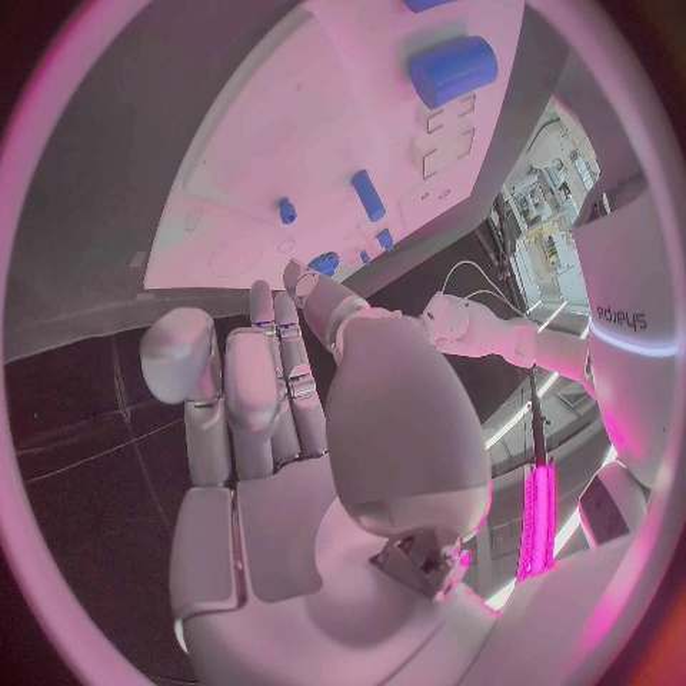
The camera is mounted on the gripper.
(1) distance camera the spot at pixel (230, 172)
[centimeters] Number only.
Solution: 10.0
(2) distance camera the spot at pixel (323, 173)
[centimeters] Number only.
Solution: 14.6
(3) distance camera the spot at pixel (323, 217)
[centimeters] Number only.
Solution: 20.6
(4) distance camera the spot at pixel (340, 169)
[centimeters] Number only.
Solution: 15.0
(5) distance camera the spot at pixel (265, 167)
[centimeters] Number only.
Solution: 11.3
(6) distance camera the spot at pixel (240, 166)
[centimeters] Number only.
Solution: 10.1
